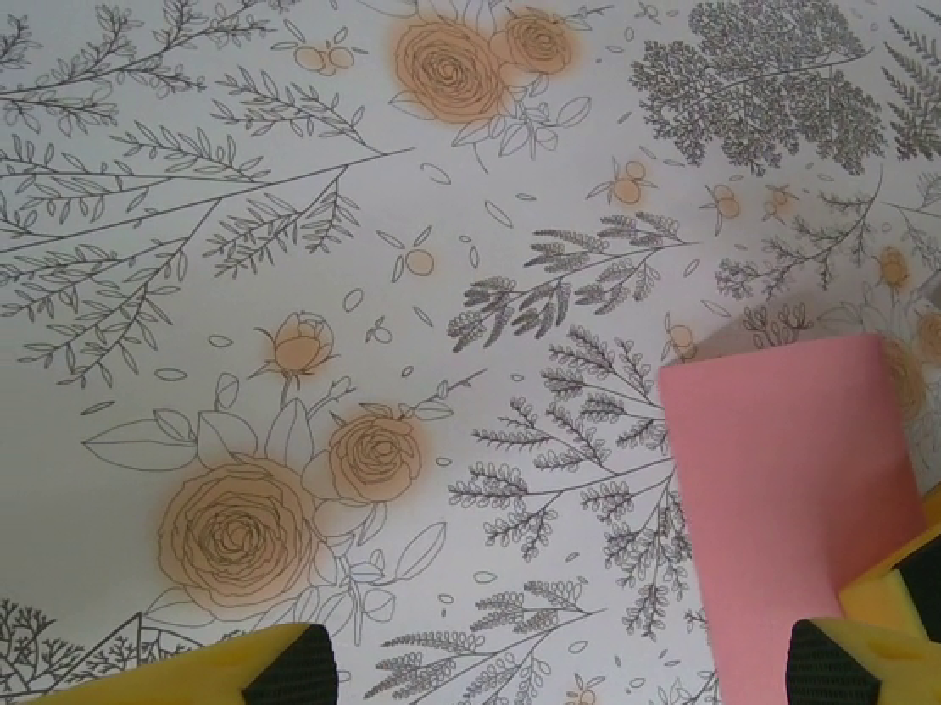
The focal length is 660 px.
Say whether the arm needs to shift left or right to align with the pink sheet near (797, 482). Answer in a sentence.
I'd say right.

How far away from the viewer does the pink sheet sit in cm? Tell me briefly.
Looks like 23 cm.

